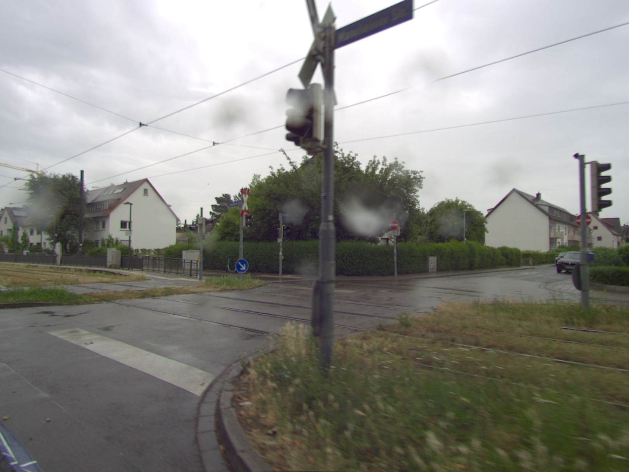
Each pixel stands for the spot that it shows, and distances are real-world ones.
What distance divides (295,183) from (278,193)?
121 cm

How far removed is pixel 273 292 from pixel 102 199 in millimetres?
60026

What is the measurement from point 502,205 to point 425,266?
5066 cm

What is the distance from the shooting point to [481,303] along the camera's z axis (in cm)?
1035

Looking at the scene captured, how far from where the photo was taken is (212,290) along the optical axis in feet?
47.3

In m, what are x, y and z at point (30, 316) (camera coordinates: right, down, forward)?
(-5.89, 1.61, 8.05)

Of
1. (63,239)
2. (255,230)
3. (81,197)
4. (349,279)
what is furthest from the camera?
(63,239)

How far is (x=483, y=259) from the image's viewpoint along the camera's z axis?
33399 mm

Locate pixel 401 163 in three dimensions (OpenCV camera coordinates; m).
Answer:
(5.58, -4.52, 25.26)

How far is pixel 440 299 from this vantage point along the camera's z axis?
34.2 ft

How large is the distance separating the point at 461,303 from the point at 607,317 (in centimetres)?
295

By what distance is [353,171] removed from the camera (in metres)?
23.9

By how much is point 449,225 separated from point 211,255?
22.0 metres

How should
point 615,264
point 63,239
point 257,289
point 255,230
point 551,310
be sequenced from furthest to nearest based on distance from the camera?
point 63,239
point 255,230
point 615,264
point 257,289
point 551,310

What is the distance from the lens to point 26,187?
2134 inches

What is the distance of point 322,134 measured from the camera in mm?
4024

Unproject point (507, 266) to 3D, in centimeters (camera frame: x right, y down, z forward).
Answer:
(1854, 283, 3801)

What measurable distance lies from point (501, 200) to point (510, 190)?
85.7 inches

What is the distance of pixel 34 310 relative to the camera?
8796mm

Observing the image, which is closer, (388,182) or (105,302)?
(105,302)

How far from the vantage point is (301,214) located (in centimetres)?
2663

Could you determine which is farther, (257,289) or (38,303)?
(257,289)

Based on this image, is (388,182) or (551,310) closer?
(551,310)
